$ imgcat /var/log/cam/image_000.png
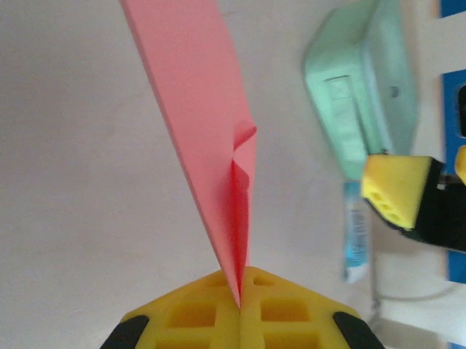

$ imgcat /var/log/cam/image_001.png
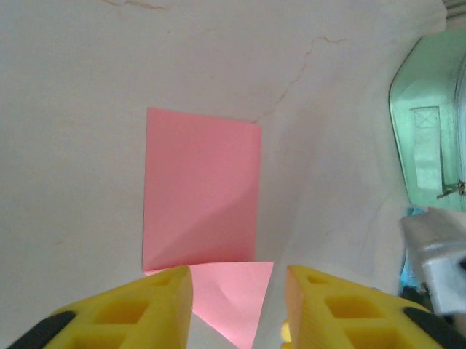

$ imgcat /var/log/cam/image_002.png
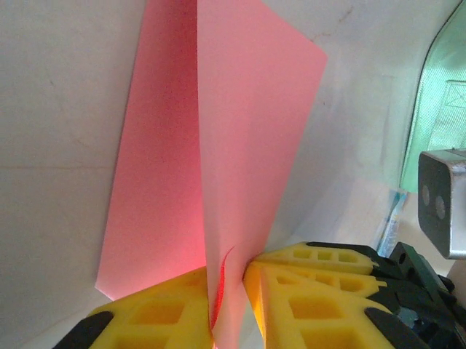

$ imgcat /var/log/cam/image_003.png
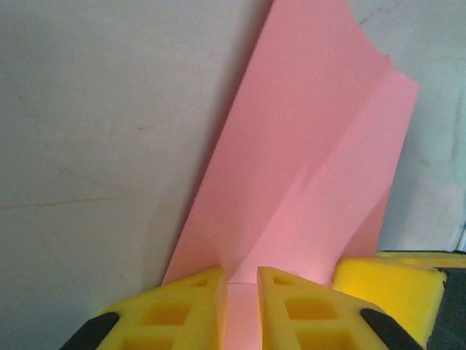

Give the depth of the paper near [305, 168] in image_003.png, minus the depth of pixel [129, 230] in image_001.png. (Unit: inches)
-2.5 inches.
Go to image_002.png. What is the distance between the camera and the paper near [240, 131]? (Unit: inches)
About 4.5 inches.
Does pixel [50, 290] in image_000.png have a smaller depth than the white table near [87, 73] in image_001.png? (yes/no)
No.
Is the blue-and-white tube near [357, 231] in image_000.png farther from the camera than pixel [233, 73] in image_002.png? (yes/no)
Yes.
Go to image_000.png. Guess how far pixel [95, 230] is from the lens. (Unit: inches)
About 7.9 inches.
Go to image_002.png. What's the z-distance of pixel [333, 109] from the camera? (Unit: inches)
About 7.0 inches.
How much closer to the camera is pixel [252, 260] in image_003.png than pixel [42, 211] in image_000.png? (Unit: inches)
3.0 inches.
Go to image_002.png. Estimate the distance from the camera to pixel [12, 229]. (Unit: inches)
About 2.6 inches.
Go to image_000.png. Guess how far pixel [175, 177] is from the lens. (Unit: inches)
About 9.8 inches.
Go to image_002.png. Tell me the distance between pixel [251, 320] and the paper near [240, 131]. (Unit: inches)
About 5.0 inches.
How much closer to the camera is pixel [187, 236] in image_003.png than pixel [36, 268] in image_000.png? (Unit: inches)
3.7 inches.
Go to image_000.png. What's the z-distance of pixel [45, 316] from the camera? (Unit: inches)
About 7.0 inches.
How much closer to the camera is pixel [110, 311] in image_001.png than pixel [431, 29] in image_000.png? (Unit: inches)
20.3 inches.
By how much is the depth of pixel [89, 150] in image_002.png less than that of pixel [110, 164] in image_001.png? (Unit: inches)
3.5 inches.
